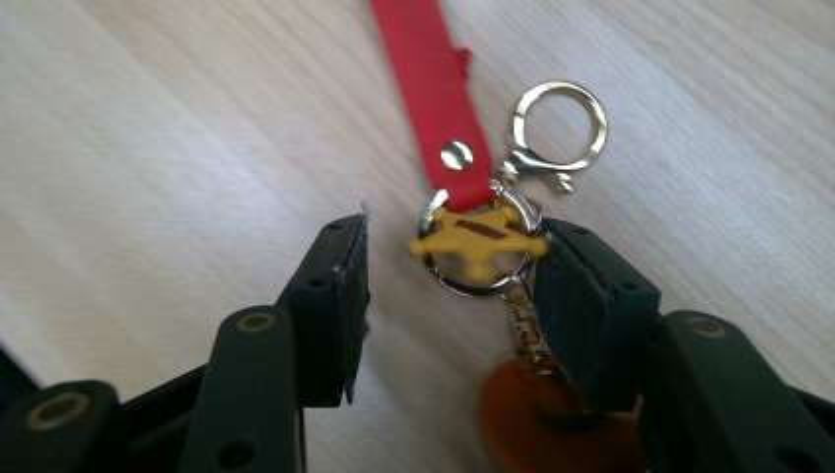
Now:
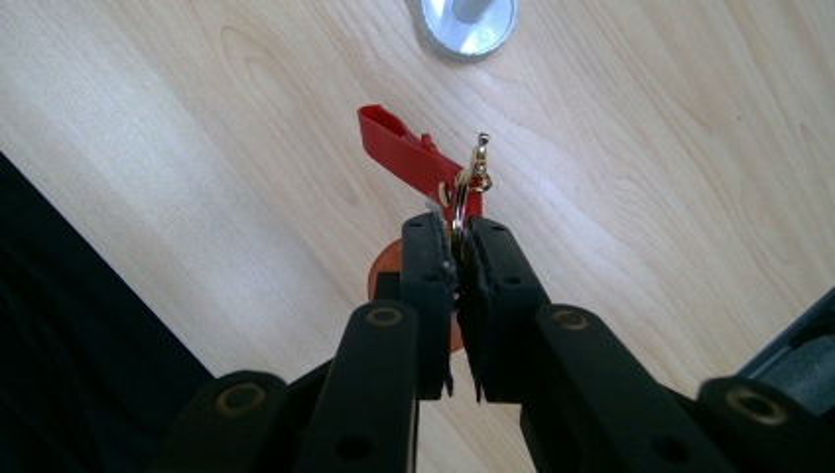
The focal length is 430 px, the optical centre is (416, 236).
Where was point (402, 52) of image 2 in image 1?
out of view
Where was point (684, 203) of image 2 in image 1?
out of view
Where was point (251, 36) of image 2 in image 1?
out of view
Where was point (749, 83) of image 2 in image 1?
out of view
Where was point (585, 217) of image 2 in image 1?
out of view
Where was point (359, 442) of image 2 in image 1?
on the gripper
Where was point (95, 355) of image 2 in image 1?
out of view
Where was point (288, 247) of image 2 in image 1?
hidden
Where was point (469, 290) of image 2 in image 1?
on the gripper
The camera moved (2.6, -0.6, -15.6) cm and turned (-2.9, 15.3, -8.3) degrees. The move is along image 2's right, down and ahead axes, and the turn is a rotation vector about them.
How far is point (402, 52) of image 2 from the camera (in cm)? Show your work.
In image 1: out of view, so can't triangulate
Depth by eye ≈ 26.2 cm
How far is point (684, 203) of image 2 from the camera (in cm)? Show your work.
In image 1: out of view, so can't triangulate
Depth by eye ≈ 30.4 cm
